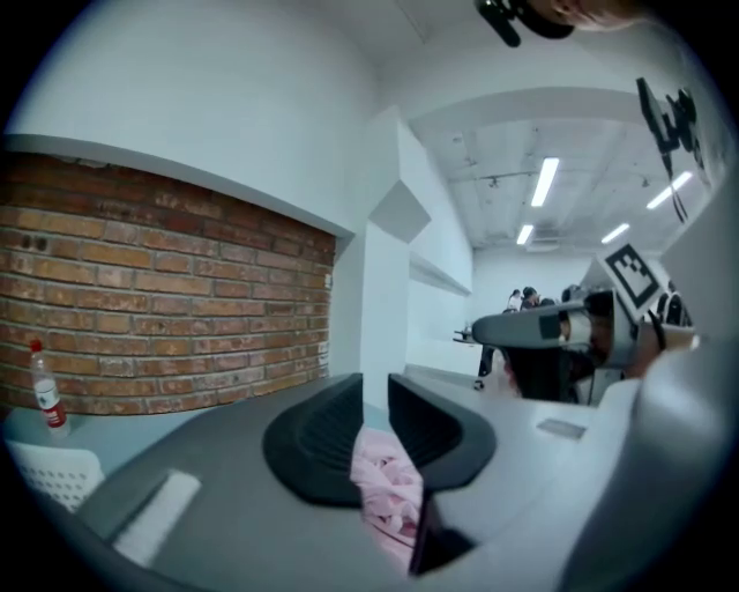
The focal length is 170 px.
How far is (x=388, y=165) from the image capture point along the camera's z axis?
25.84 inches

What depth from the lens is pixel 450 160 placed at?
1959mm

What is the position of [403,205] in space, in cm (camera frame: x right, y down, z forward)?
(14.5, -38.1, 74.6)

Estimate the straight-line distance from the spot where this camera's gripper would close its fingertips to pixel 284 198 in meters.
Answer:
0.56

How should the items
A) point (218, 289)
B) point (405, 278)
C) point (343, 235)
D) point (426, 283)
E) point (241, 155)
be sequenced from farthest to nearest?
point (426, 283), point (405, 278), point (343, 235), point (218, 289), point (241, 155)

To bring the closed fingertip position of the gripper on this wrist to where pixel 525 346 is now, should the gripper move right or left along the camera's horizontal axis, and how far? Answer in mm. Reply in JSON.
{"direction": "right", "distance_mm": 124}

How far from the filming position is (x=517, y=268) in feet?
13.41

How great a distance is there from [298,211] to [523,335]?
2.093 ft

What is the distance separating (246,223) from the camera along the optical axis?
49.3 cm

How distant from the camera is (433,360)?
3.405 ft

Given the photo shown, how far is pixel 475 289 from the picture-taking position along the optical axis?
4685 millimetres

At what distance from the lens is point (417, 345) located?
1.43 metres

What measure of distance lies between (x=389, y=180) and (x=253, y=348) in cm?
81.8

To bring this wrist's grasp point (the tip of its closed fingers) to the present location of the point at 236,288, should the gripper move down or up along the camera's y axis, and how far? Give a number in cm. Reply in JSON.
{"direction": "up", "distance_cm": 5.3}

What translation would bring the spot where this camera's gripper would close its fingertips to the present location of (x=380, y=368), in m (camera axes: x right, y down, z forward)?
(0.033, 0.325, 0.672)

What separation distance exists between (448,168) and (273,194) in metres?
2.66

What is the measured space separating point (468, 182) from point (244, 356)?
3.33 meters

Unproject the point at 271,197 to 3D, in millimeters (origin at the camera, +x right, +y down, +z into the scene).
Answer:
(-298, -273, 444)

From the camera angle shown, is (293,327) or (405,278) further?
(405,278)

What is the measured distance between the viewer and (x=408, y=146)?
71.6cm

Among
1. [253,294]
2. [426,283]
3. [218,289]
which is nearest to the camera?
[218,289]

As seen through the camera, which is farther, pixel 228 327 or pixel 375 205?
pixel 375 205

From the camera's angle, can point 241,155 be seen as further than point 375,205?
No

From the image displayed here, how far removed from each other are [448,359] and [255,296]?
1.13m

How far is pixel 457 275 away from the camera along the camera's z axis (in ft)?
8.49

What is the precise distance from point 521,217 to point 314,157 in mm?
4476

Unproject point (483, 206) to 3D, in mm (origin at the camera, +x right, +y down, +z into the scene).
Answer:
(2217, -1637, 2940)
